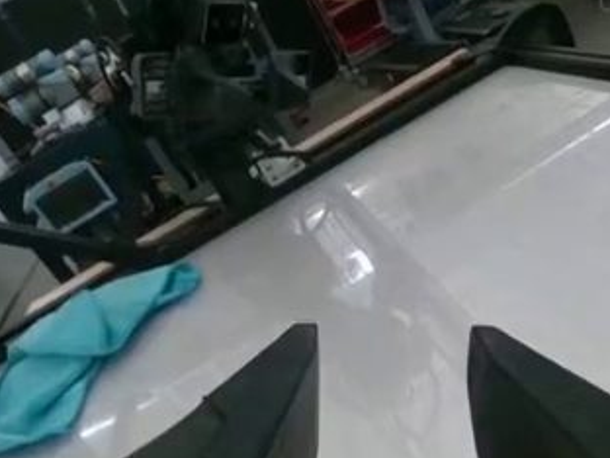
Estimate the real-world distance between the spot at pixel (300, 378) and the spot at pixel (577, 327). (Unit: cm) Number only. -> 31.6
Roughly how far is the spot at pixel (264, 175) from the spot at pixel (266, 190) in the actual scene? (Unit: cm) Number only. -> 2.8
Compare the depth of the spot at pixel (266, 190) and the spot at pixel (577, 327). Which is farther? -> spot at pixel (266, 190)
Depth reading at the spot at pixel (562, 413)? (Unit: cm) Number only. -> 7.1
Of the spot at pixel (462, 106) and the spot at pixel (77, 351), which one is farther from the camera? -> spot at pixel (462, 106)
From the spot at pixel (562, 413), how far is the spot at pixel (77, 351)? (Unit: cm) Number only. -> 60.7
